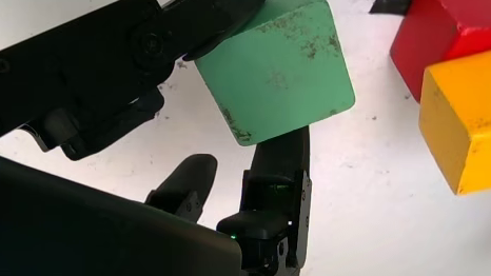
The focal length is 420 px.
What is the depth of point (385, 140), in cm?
31.4
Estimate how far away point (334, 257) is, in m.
0.465
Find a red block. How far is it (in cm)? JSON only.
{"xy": [460, 16], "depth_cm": 18.8}
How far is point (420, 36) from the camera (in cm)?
21.4
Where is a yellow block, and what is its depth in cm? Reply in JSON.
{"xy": [476, 115], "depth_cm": 16.9}
